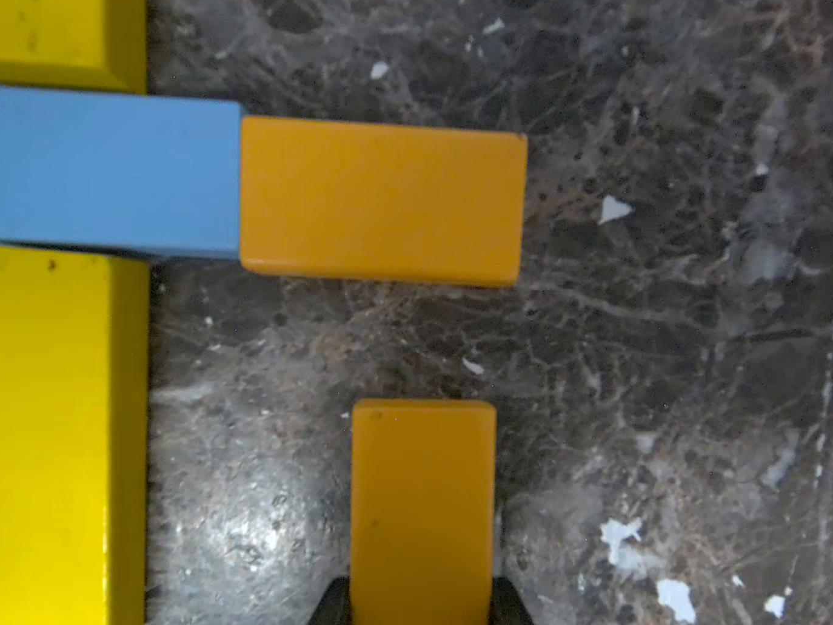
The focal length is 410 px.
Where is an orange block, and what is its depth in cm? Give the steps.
Location: (368, 202)
Endpoints: (241, 194), (523, 209)
Apparent size = √((523 − 241)² + (209 − 194)²) = 282 px
Actual size ≈ 6.0 cm
Distance = focal length × actual size ÷ apparent size = 410 × 6.0 ÷ 282 = 8.7 cm
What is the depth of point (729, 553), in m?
0.112
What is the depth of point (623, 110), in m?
0.101
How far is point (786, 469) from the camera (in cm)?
11.0
